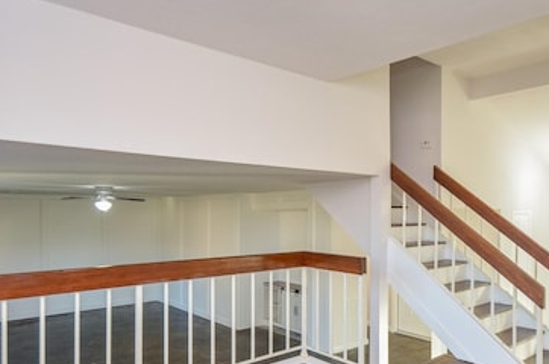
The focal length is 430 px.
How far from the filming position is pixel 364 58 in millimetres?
2664

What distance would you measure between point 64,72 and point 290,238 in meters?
4.98

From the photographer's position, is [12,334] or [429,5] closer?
[429,5]

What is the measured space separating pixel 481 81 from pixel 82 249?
26.5 feet

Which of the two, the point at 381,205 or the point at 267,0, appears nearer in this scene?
the point at 267,0

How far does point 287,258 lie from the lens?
10.6 feet

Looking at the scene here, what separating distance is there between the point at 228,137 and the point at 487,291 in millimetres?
2988

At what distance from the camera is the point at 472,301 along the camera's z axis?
370 cm

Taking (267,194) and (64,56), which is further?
(267,194)

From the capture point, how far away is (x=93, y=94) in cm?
216

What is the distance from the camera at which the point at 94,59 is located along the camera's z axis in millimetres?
2175

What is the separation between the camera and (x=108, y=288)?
7.83ft

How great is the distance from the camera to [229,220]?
308 inches

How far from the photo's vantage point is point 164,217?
9917mm

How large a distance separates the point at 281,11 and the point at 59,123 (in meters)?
1.16

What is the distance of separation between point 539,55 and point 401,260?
2843 millimetres

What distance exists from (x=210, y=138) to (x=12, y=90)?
97 cm

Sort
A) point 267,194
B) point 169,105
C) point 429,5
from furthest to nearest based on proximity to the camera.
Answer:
point 267,194, point 169,105, point 429,5

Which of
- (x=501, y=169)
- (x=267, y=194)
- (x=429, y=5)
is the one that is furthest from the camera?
(x=267, y=194)

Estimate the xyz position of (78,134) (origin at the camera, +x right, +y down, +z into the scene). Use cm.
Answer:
(-93, -22, 211)

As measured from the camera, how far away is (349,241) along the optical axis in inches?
247

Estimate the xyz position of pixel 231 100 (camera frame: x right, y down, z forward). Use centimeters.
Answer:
(-25, -48, 265)

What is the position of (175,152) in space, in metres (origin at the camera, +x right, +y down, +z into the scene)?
(-0.54, -0.16, 2.42)
